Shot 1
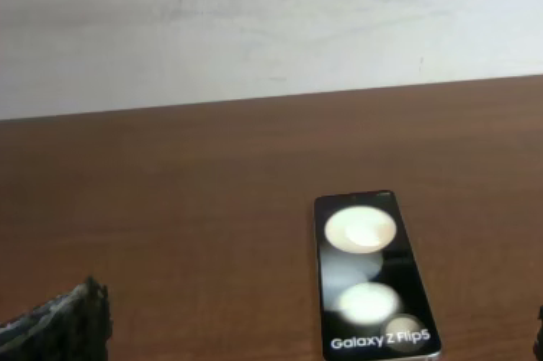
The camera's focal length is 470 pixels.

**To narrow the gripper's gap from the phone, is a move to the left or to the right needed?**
Right.

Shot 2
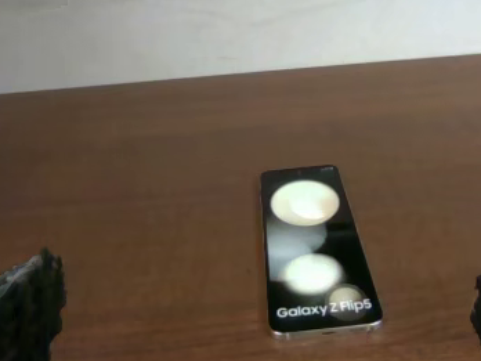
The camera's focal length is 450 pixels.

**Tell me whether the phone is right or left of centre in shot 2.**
Right.

